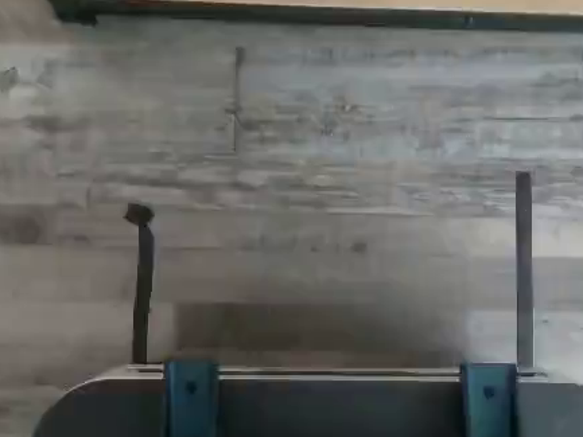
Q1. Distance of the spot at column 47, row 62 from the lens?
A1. About 39.5 inches

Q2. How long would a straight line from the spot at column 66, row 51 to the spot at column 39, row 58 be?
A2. About 1.3 inches

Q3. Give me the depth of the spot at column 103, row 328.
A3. About 38.7 inches

